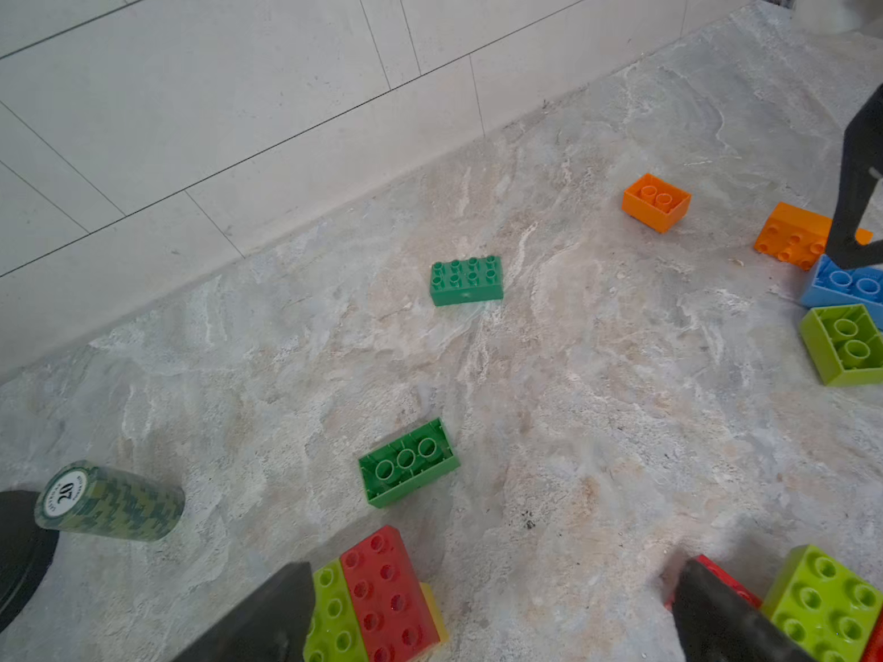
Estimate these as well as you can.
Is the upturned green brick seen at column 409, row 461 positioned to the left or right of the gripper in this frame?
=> left
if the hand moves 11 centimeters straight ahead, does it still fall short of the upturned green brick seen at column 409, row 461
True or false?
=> True
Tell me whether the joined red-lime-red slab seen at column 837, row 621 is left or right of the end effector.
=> right
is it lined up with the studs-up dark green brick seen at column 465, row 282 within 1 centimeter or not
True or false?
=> False
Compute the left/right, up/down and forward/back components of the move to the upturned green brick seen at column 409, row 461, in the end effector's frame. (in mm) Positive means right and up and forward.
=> (-59, -93, 144)
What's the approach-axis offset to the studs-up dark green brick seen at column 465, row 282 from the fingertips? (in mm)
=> 257
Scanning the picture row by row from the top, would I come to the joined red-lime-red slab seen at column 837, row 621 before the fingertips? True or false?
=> False
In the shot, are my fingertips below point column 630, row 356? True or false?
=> True
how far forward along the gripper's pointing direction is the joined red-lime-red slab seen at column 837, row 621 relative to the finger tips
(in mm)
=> 39
